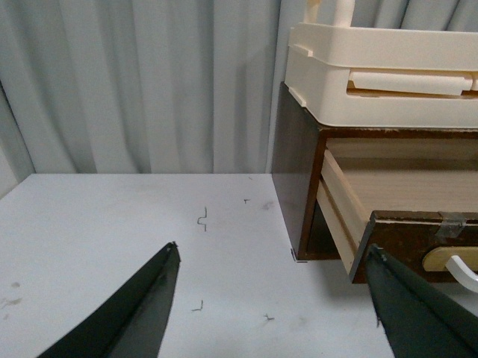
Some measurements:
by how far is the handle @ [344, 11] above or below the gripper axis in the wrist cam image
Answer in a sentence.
Measured in the wrist cam image, the handle @ [344, 11]'s vertical distance from the end effector's aim line is 7.1 centimetres up.
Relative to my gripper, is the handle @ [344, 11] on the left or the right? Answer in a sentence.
To center on the handle @ [344, 11], the arm must translate right.
